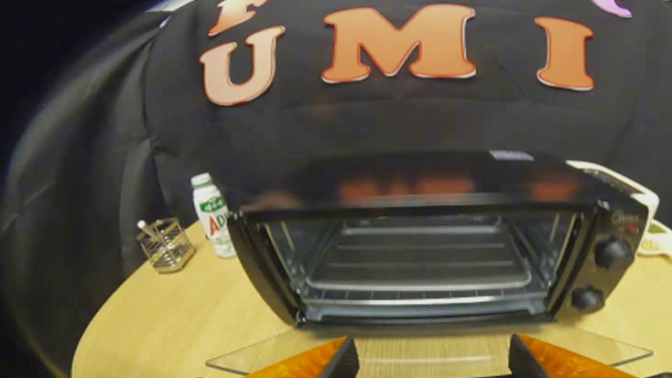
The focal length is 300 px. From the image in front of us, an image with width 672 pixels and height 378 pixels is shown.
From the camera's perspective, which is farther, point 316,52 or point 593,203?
point 316,52

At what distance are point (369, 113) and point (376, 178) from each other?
611 mm

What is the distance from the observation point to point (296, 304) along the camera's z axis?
0.312 metres

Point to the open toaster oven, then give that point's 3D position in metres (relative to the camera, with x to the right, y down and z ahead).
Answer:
(436,256), at (0.126, 0.099, 0.356)

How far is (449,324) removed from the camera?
272 millimetres

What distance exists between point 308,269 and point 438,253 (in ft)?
0.556

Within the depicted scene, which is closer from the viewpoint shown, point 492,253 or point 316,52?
point 492,253

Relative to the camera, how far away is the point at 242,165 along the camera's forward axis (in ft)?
3.548

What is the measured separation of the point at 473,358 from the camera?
0.804 feet

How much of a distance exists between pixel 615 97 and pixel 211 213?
115.2 centimetres

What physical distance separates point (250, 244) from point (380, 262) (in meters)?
0.175

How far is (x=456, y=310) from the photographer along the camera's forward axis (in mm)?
275

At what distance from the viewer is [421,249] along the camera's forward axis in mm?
381

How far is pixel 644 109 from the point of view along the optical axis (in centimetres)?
54.0

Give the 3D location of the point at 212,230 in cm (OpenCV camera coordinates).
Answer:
(-27.4, 8.5, 60.7)

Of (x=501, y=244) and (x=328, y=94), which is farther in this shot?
(x=328, y=94)

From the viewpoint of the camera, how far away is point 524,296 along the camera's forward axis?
24.4 centimetres

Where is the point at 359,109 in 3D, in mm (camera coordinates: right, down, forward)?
(55, -275, 875)
